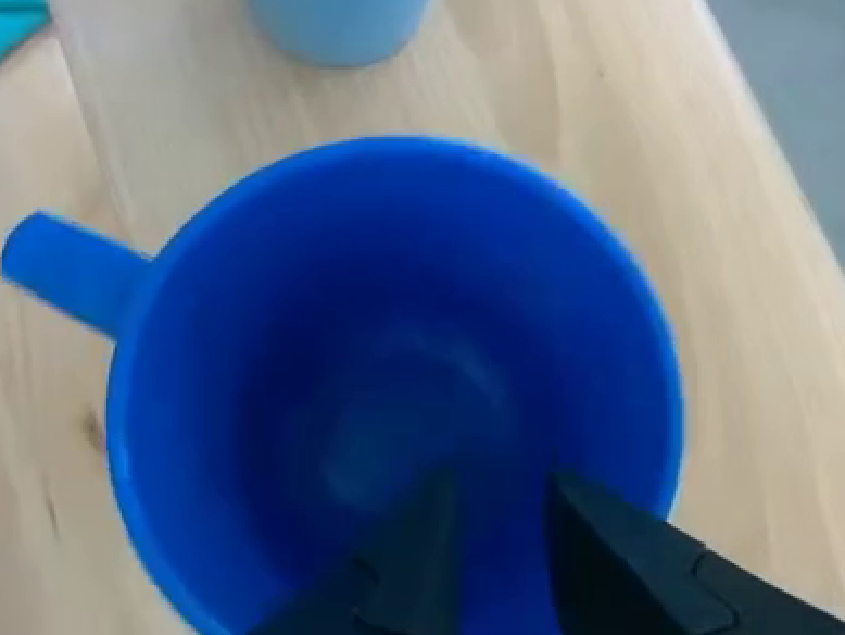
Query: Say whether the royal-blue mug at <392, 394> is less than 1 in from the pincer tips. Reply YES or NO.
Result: NO.
